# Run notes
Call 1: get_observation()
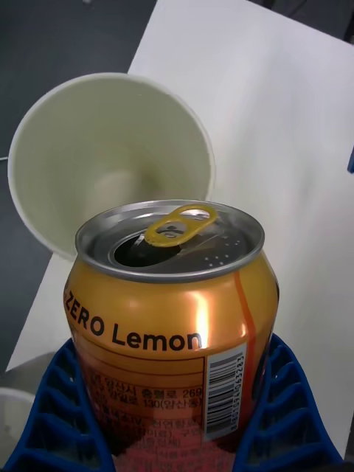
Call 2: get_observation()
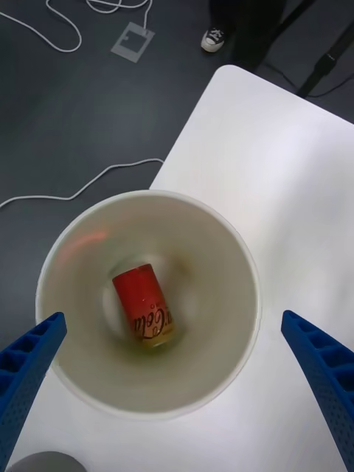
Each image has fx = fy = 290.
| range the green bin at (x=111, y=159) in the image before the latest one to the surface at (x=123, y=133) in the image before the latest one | 6.5 cm |
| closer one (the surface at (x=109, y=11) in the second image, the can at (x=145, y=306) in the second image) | The can at (x=145, y=306) in the second image |
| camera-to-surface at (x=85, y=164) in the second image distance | 133.9 cm |
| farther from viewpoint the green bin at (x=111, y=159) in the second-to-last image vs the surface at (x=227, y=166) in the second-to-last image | The surface at (x=227, y=166) in the second-to-last image |
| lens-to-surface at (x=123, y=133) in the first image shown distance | 39.4 cm |
